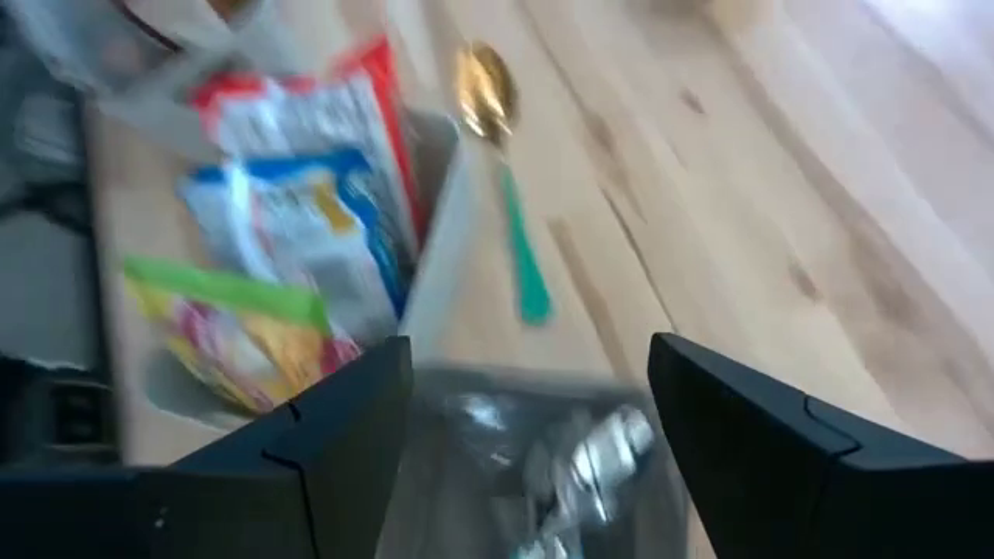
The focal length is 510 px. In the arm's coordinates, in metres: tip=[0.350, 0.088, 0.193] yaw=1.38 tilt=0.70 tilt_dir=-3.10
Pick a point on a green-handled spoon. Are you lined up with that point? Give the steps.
Green-handled spoon: at (485, 84)
Where the gripper would land if it went straight down: (572, 406)
Error right in the picture: about -0.052 m
Error up in the picture: about 0.220 m
Picture right, in the arm's axes = (cos(yaw), sin(yaw)) = (cos(1.38), sin(1.38)) = (0.190, 0.982)
Picture up, in the arm's axes = (-sin(yaw), cos(yaw)) = (-0.982, 0.190)
Move = error right * picture right + error up * picture up = -0.052 * (0.190, 0.982) + 0.220 * (-0.982, 0.190) = (-0.226, -0.009) m
Target = tip + move = (0.350, 0.088) + (-0.226, -0.009) = (0.124, 0.079) m
Distance to move = sqrt((-0.226)^2 + (-0.009)^2) = 0.226 m
Lined up (within 0.02 m)? 0.226 >= 0.02, so no
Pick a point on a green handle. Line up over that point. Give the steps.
Green handle: at (536, 302)
Where the gripper would land if it went straight down: (572, 406)
Error right in the picture: about -0.022 m
Error up in the picture: about 0.069 m
Picture right, in the arm's axes = (cos(yaw), sin(yaw)) = (cos(1.38), sin(1.38)) = (0.190, 0.982)
Picture up, in the arm's axes = (-sin(yaw), cos(yaw)) = (-0.982, 0.190)
Move = error right * picture right + error up * picture up = -0.022 * (0.190, 0.982) + 0.069 * (-0.982, 0.190) = (-0.072, -0.008) m
Target = tip + move = (0.350, 0.088) + (-0.072, -0.008) = (0.278, 0.080) m
Distance to move = sqrt((-0.072)^2 + (-0.008)^2) = 0.072 m
Lined up before the move (within 0.02 m)? 0.072 >= 0.02, so no
